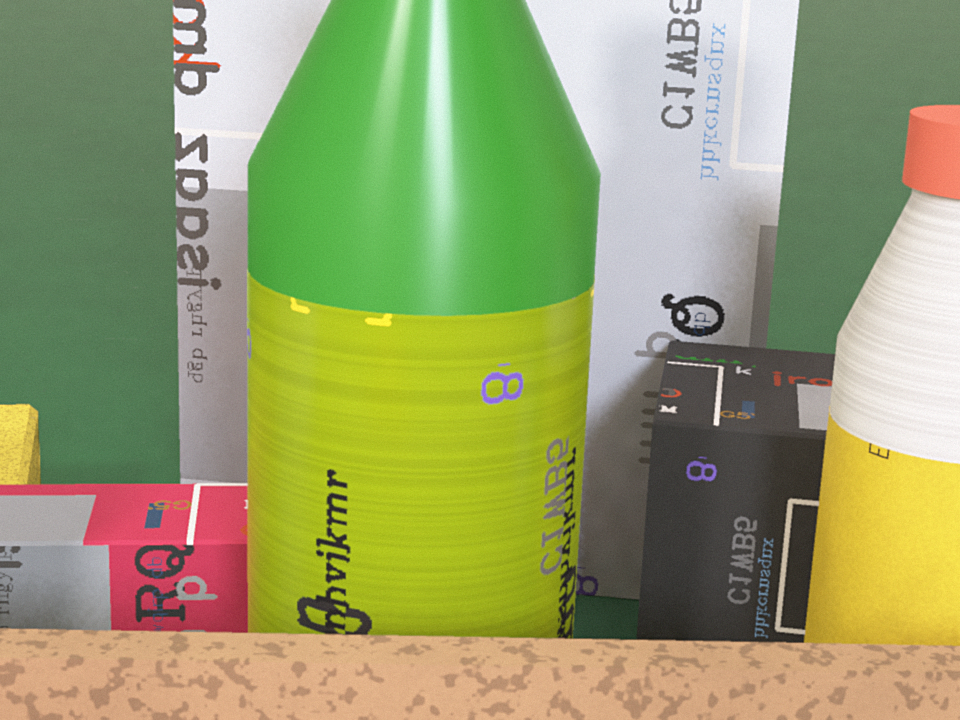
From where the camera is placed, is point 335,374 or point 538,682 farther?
point 335,374

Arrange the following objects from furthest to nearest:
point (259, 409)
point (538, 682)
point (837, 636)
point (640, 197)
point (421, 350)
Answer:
point (640, 197) > point (837, 636) > point (259, 409) > point (421, 350) > point (538, 682)

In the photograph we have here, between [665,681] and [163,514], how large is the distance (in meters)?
0.159

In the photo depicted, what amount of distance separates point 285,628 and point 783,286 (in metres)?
0.514

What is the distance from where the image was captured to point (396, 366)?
0.280 meters

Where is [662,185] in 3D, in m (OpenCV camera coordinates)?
(0.045, -0.043, 0.410)

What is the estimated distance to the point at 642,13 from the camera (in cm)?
39.8

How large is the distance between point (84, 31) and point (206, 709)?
4.966 feet

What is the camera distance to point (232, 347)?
17.21 inches

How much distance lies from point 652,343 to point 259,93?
0.387 ft

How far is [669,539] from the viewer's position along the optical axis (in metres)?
0.367

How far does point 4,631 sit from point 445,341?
8.5 cm

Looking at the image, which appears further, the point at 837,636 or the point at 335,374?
the point at 837,636

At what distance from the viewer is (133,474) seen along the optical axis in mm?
517

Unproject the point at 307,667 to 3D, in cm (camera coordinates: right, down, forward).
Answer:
(-2.6, 4.6, 24.5)

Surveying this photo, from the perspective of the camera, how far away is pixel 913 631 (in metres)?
0.312

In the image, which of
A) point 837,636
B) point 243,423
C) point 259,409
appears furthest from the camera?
point 243,423

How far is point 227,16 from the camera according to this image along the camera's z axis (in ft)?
1.352

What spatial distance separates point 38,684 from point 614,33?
224 millimetres

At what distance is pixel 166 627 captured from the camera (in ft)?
1.193

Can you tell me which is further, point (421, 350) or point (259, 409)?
point (259, 409)

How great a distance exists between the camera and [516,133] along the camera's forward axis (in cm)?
27.9

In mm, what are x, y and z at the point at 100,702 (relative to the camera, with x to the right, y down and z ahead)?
(-56, 51, 245)
